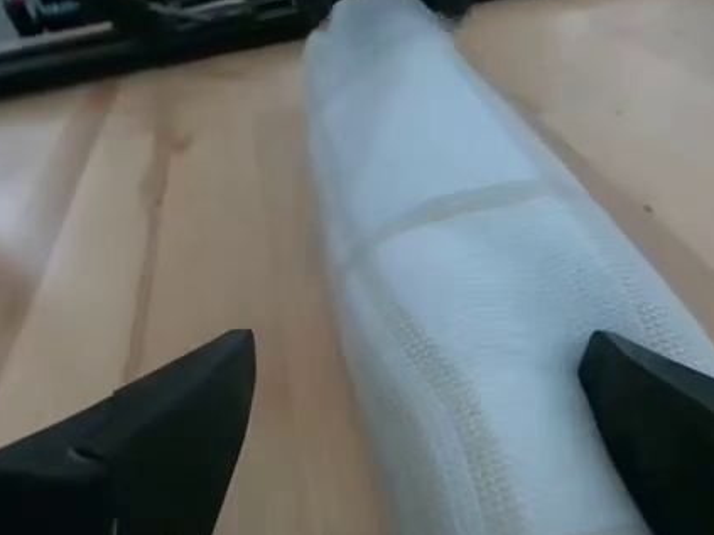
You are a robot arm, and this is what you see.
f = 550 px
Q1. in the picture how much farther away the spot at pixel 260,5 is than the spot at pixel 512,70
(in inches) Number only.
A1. 3.2

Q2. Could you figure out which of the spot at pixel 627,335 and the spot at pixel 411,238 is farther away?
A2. spot at pixel 411,238

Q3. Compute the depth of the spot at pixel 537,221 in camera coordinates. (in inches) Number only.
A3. 5.0

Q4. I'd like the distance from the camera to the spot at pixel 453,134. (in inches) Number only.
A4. 6.2

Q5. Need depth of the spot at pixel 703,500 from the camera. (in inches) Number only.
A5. 2.9

